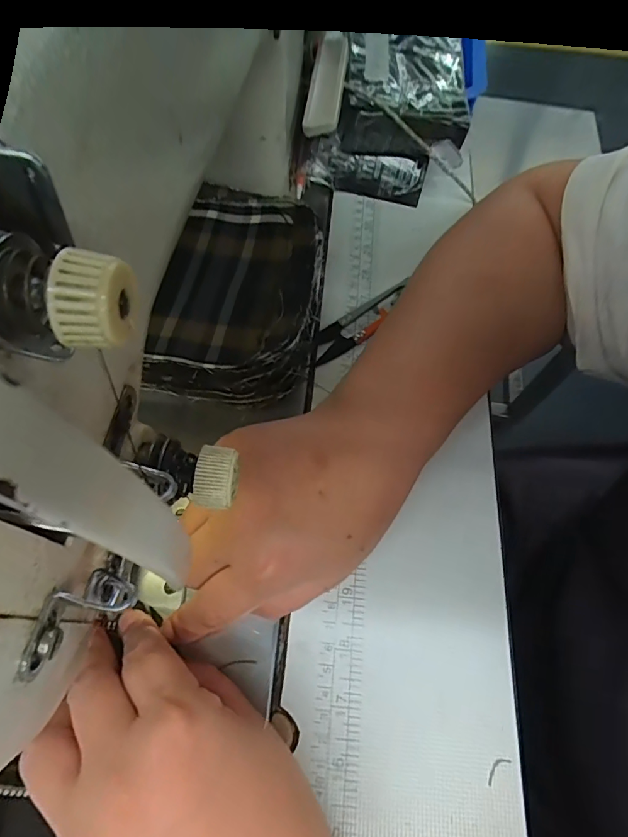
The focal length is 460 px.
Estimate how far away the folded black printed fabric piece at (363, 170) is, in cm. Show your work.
Edges: (302, 157), (421, 194)
Physical size ~ 9.6 cm
Size in the image = sqrt((421 - 302)**2 + (194 - 157)**2) = 125 px
Depth = focal length * physical size / size in the image = 460 * 9.6 / 125 = 35.3 cm
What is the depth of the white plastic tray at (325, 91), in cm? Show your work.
Edges: (338, 32), (316, 136)
Physical size ~ 7.5 cm
Size in the image = sqrt((338 - 316)**2 + (136 - 32)**2) = 106 px
Depth = focal length * physical size / size in the image = 460 * 7.5 / 106 = 32.5 cm
